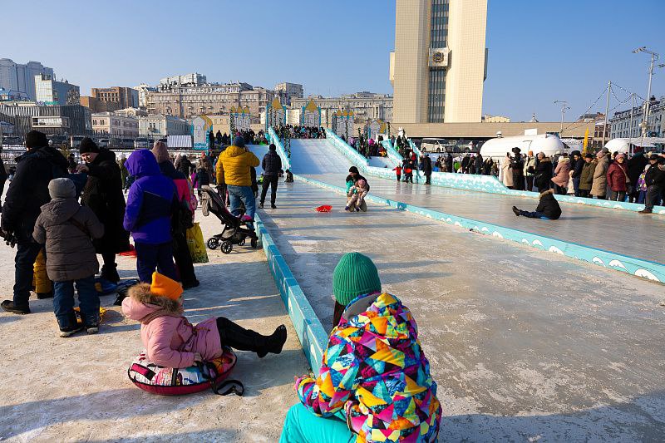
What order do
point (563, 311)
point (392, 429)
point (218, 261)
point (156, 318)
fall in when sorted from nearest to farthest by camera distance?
point (392, 429)
point (156, 318)
point (563, 311)
point (218, 261)

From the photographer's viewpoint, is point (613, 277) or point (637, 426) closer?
point (637, 426)

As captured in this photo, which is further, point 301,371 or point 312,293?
point 312,293

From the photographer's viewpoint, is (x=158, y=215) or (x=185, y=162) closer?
(x=158, y=215)

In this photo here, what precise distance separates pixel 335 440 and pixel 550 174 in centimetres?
1223

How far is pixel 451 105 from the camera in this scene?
7581 cm

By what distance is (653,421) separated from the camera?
2.34 meters

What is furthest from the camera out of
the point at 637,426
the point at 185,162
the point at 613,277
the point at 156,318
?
the point at 185,162

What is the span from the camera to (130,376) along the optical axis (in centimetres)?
277

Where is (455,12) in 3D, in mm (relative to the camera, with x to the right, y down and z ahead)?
(20979, -35841, 75188)

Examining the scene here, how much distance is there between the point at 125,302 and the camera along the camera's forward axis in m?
2.69

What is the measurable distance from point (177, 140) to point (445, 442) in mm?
42875

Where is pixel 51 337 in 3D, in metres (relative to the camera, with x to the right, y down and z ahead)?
(-2.30, 0.94, 3.59)

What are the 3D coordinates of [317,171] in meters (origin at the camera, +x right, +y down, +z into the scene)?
(-0.92, -2.98, 26.27)

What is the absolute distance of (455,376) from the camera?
280cm

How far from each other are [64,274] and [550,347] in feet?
12.5

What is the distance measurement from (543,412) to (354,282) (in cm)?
145

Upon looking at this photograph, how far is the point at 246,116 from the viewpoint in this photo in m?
40.9

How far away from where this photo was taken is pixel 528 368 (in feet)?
9.52

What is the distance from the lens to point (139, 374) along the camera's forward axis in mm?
2723

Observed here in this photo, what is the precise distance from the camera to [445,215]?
8.95 metres

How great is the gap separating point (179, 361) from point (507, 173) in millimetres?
14355

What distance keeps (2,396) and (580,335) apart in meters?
4.02
